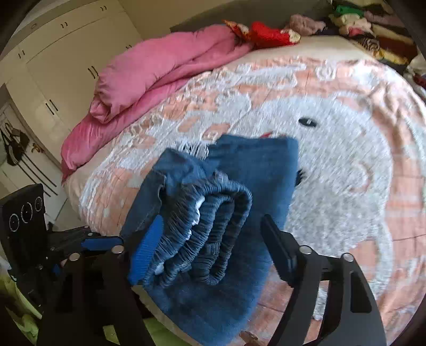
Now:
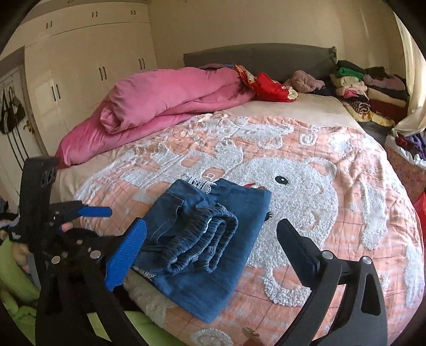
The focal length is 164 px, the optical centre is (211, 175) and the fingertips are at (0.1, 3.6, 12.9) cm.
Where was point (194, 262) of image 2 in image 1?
[188, 272]
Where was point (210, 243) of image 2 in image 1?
[208, 238]
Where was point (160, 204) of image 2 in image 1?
[145, 187]
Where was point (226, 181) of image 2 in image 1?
[231, 137]
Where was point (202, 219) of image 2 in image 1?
[185, 205]
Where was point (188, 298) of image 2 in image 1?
[189, 318]
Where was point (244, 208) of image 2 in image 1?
[260, 170]
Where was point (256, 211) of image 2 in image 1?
[279, 172]
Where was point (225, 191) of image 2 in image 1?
[229, 150]
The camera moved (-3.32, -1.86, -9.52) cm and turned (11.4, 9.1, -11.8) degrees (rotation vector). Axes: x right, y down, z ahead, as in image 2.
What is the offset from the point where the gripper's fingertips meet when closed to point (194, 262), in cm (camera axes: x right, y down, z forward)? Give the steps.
Match in image 1: (188, 272)
Lens distortion: large, but it mostly cancels out here
With the camera's turn undone = (188, 272) rotated by (-11.4, -9.1, 11.8) degrees = (127, 318)
Parallax in x = 127 - 194 = -67 px
Pixels from centre = 127 - 211 = -84 px
Depth = (focal length * move right - pixels from centre * move ahead) / parallax = (164 * (-3.32) - (-84) * (-9.52)) / (-67) = (-544.48 - 799.68) / (-67) = -1344.16 / (-67) = 20.1 cm
Right of the camera: about -2.3 cm
Down from the camera: about 12.1 cm
Offset = (right, down, depth) - fingertips = (-2.3, 12.1, 20.1) - (0.1, 3.6, 12.9) = (-2.4, 8.5, 7.2) cm
Between the fingers? no
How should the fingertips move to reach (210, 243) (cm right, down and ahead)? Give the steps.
Match in image 1: (208, 238)
Lens distortion: small
With the camera's turn undone = (208, 238) rotated by (-11.4, -9.1, 11.8) degrees = (162, 276)
Parallax in x = 162 - 210 = -48 px
Pixels from centre = 162 - 211 = -49 px
Depth = (focal length * move right - pixels from centre * move ahead) / parallax = (164 * (-3.32) - (-49) * (-9.52)) / (-48) = (-544.48 - 466.48) / (-48) = -1010.96 / (-48) = 21.1 cm
Right of the camera: about -0.1 cm
Down from the camera: about 9.2 cm
Offset = (right, down, depth) - fingertips = (-0.1, 9.2, 21.1) - (0.1, 3.6, 12.9) = (-0.2, 5.6, 8.2) cm
Between the fingers? no
